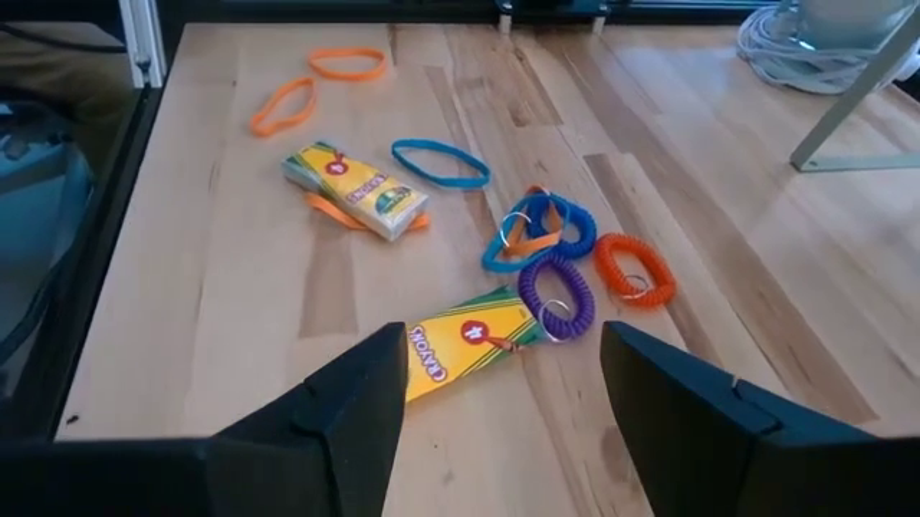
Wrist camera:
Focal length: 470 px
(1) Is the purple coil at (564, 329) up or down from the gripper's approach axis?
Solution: Down
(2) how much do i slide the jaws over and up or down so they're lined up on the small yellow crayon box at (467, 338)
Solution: Left by 1.2 cm, down by 6.9 cm
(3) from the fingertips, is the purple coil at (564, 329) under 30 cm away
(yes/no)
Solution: Yes
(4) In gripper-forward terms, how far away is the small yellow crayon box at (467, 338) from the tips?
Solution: Approximately 11.6 cm
